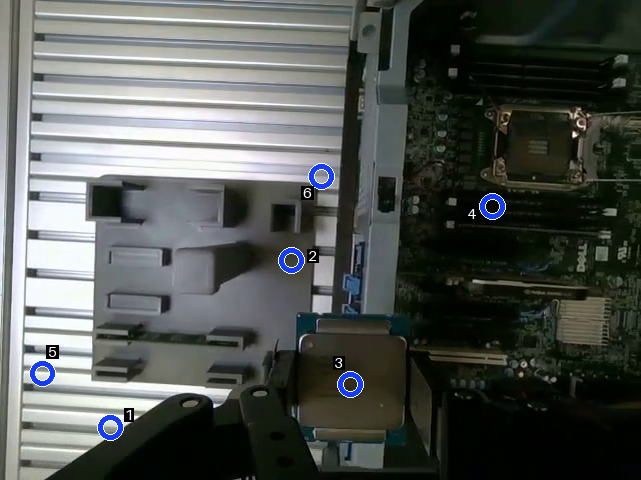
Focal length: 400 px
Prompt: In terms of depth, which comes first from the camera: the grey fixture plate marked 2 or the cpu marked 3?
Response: cpu

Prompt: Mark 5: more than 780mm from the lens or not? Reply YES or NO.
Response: NO

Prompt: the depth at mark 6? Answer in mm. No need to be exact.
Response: 391

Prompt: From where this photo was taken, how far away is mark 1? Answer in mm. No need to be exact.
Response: 409

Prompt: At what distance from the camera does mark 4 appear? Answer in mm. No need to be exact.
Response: 365

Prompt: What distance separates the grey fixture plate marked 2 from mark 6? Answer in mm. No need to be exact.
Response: 88

